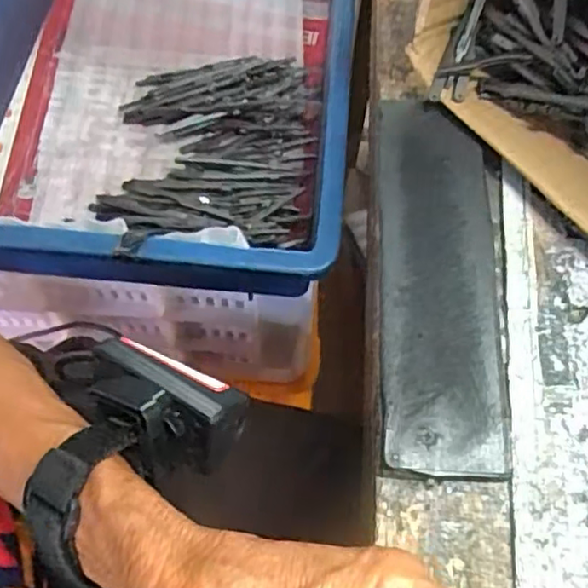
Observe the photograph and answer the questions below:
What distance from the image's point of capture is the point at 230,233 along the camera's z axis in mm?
385

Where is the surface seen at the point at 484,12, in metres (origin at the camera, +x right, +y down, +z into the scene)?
(0.113, -0.167, 0.359)

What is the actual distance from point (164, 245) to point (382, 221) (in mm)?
131

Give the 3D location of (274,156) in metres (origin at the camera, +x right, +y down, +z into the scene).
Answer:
(-0.015, -0.107, 0.484)

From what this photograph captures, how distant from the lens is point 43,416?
263mm

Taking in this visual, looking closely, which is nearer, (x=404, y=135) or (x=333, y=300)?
(x=404, y=135)

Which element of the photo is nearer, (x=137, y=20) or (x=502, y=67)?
(x=502, y=67)

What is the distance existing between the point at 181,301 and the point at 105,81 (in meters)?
0.193

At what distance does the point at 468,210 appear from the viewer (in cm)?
33.7

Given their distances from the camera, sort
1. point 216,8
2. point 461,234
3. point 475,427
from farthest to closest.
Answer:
1. point 216,8
2. point 461,234
3. point 475,427

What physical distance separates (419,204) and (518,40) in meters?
0.113

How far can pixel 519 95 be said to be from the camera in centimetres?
35.0

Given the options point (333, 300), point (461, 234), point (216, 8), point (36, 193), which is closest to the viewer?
point (461, 234)

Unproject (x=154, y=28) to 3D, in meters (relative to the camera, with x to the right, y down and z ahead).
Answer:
(-0.122, -0.234, 0.541)

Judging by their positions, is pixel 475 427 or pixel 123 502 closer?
pixel 123 502

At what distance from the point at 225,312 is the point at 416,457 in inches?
11.84

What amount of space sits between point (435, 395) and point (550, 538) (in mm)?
76

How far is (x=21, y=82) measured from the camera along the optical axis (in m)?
0.509

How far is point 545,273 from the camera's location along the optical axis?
1.099 feet

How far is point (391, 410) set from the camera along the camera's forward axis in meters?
0.291

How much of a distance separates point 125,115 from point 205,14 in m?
0.124

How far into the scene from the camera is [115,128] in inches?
19.55

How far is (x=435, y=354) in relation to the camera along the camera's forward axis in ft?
0.992
